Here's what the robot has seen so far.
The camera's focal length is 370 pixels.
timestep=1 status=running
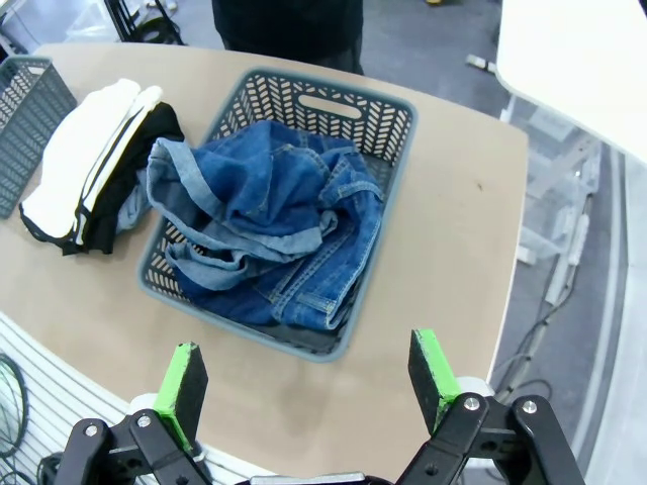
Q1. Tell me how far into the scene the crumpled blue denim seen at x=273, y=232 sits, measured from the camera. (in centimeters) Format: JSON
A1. {"value_cm": 40.3}

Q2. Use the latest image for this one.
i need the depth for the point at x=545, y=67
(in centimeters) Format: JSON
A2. {"value_cm": 59.4}

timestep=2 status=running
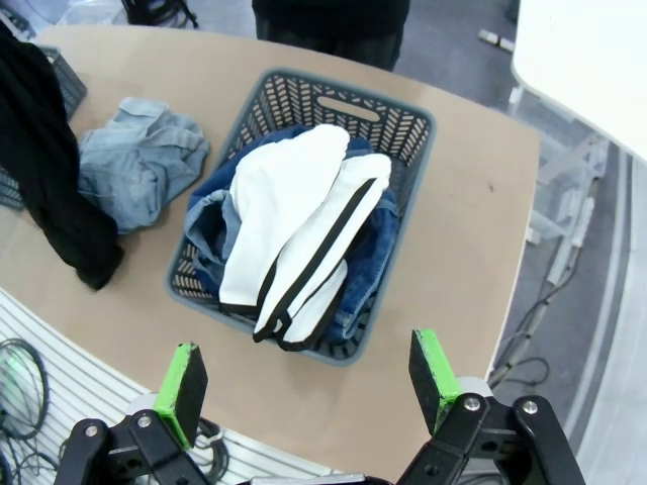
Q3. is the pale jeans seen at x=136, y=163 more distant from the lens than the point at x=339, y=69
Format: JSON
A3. {"value": false}

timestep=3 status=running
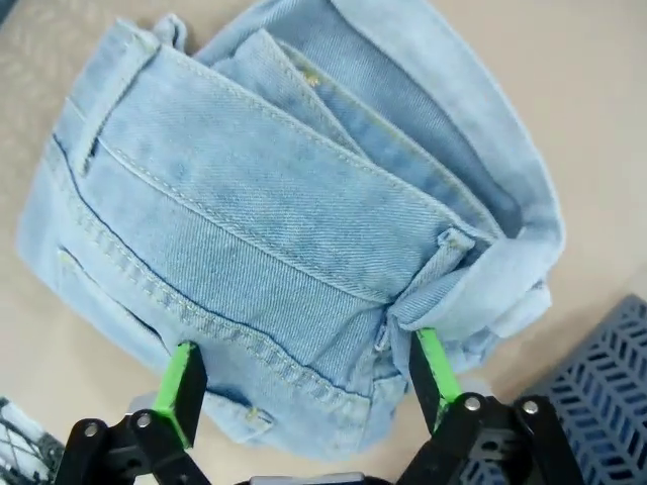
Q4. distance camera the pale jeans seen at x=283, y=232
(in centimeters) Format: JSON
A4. {"value_cm": 11.9}

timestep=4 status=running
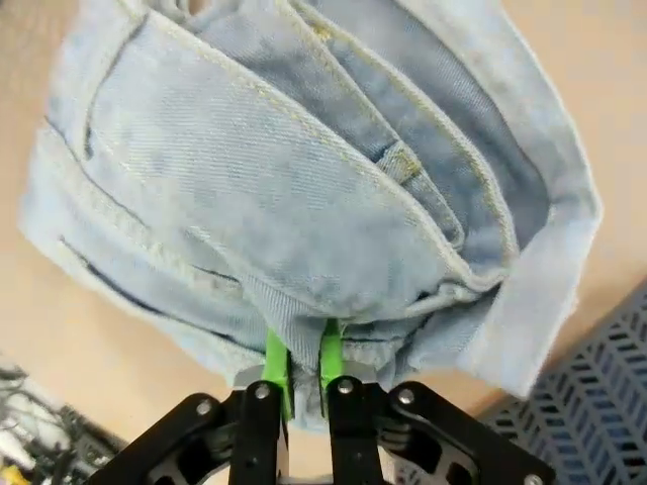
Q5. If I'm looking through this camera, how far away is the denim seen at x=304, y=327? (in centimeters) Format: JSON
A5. {"value_cm": 12.6}

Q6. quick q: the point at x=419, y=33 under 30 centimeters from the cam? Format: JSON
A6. {"value": true}

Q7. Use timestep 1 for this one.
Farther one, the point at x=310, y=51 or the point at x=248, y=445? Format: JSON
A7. {"value": "point at x=310, y=51"}

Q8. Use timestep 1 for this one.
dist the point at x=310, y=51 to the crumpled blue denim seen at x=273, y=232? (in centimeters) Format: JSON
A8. {"value_cm": 50.6}

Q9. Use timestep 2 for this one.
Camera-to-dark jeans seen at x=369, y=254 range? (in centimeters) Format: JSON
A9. {"value_cm": 38.3}

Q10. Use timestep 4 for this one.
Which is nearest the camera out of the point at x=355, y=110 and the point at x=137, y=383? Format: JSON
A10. {"value": "point at x=355, y=110"}

